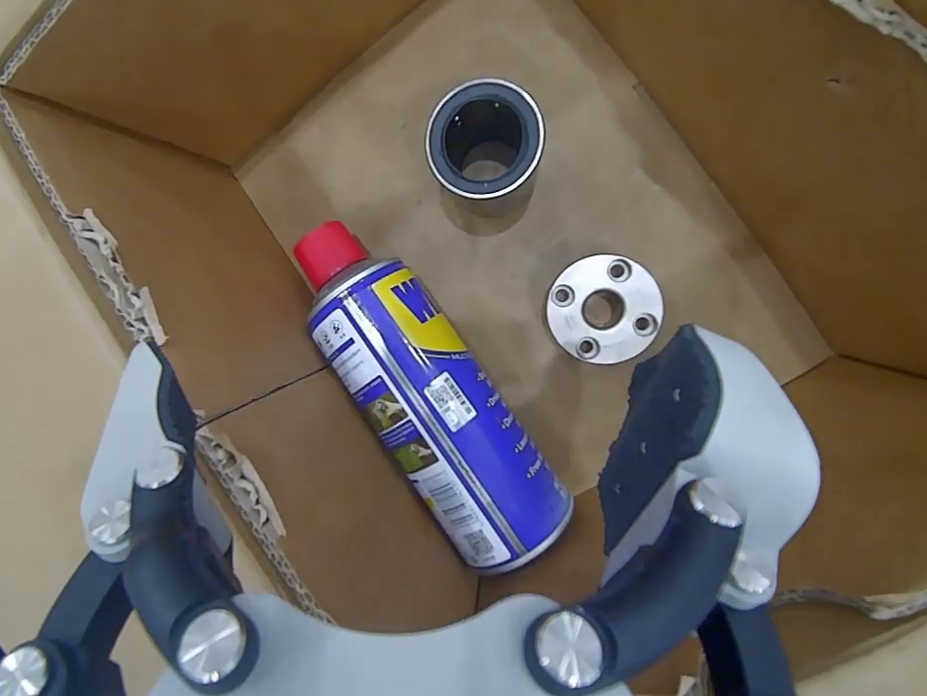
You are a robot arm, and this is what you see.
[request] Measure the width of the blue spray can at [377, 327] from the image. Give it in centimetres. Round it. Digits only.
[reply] 6
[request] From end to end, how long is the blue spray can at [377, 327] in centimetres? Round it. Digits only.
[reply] 20
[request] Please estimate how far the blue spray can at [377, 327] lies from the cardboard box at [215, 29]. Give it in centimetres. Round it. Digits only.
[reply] 15
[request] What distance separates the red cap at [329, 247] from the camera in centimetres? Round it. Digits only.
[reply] 25
